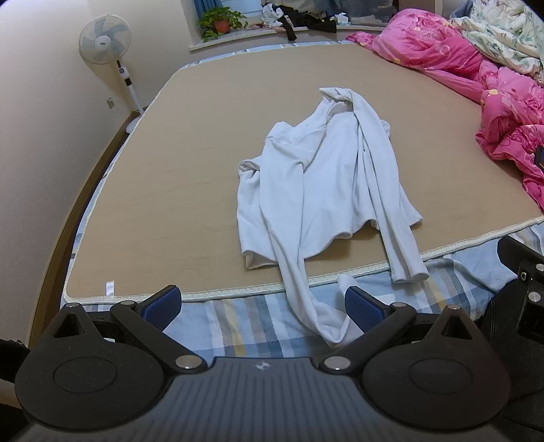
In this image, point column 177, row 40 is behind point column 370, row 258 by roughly 120.0 centimeters.
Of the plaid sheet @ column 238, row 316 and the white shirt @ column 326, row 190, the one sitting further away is the white shirt.
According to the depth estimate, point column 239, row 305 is 38.8 centimeters from the camera.
